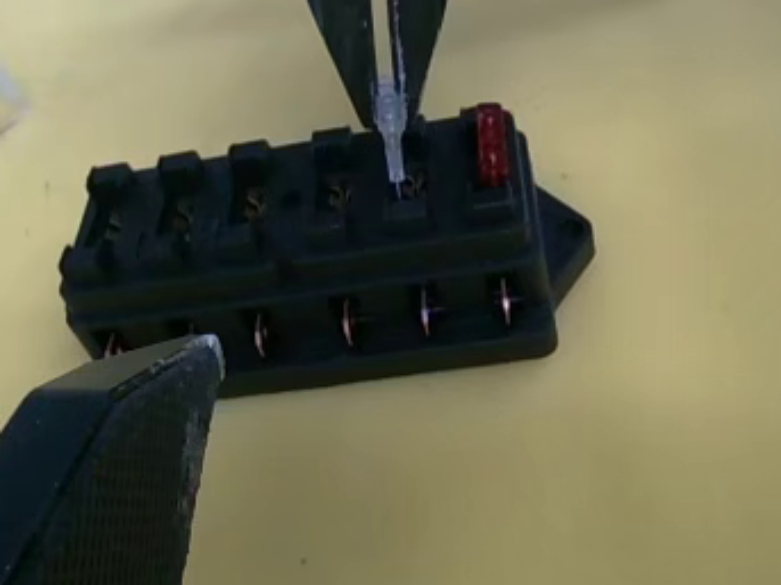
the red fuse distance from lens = 0.156 m
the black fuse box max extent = 0.100 m
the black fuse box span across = 0.045 m
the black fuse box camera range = 0.160 m
